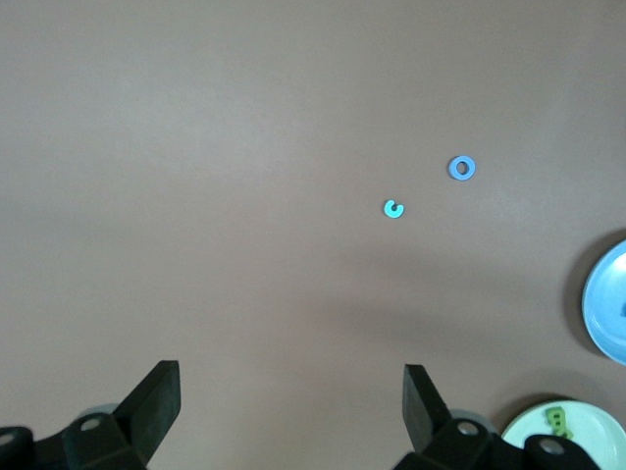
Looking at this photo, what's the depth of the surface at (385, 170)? about 522 mm
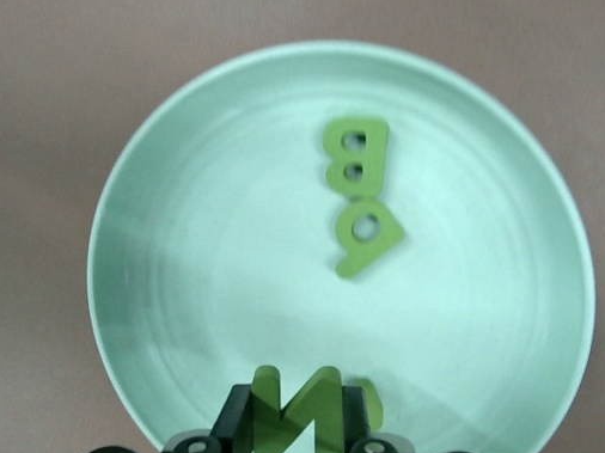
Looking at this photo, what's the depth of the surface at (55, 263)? about 229 mm
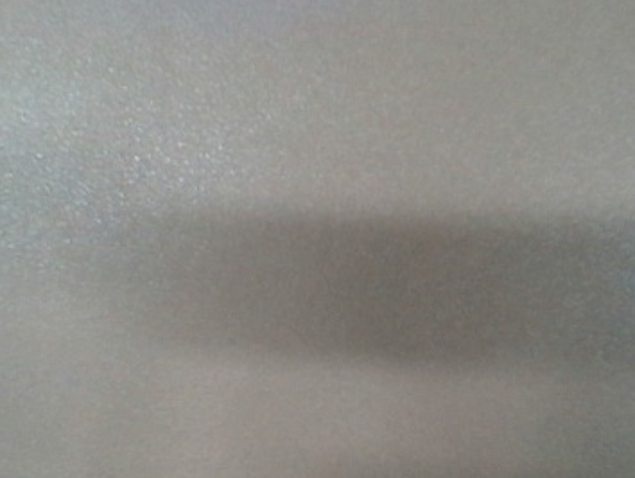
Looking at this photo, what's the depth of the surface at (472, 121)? about 143 mm
